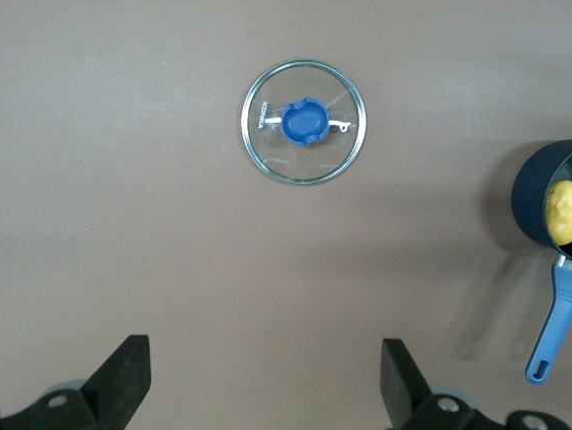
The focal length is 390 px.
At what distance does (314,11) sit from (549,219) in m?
0.426

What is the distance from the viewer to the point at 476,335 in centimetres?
61.4

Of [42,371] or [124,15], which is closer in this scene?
[124,15]

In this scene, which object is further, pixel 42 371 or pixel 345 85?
pixel 42 371

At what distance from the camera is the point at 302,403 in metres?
0.631

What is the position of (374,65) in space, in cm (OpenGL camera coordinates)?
(12.2, 20.7, -54.0)

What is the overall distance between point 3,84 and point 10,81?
11mm

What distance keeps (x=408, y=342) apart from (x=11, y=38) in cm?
71.8

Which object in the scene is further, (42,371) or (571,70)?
(42,371)

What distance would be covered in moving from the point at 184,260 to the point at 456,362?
0.456 metres

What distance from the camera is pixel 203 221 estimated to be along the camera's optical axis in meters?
0.575

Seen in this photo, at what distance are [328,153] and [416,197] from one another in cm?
14.6

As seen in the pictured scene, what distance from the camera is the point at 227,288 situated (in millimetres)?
594

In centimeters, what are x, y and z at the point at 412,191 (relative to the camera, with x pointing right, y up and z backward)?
(18.6, 3.5, -57.2)

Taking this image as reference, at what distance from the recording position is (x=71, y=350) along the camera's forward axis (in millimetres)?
608

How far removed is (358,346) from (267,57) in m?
0.451

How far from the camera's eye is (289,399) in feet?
2.066

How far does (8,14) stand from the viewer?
1.713 feet

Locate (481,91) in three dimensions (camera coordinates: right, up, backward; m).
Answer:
(0.277, 0.175, -0.548)

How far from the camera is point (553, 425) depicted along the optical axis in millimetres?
94

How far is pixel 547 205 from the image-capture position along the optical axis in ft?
1.725
